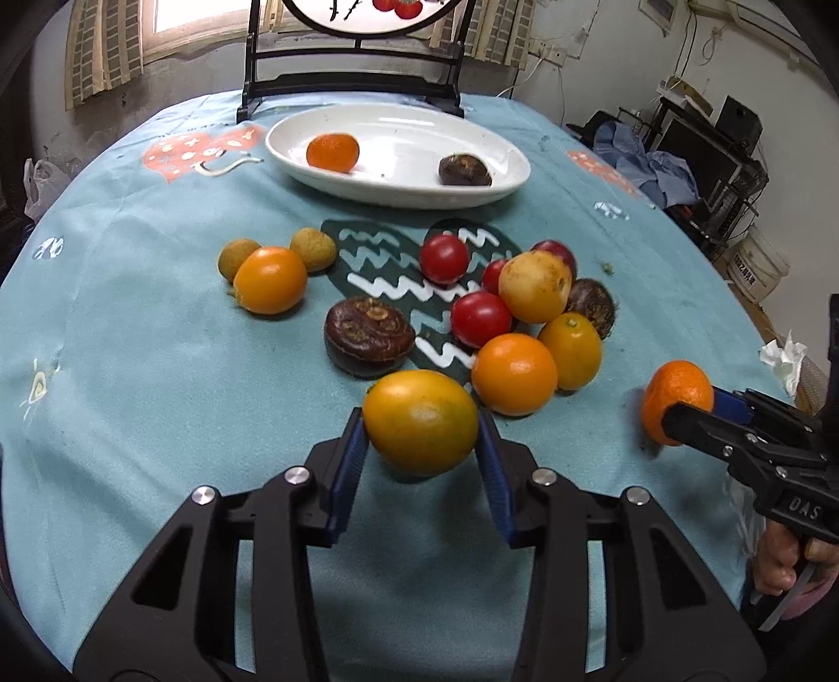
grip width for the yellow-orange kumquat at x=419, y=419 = 4 cm.
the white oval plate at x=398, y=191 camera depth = 19 cm.
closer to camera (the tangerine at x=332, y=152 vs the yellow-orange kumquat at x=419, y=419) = The yellow-orange kumquat.
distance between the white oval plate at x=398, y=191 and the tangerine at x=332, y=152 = 8 cm.
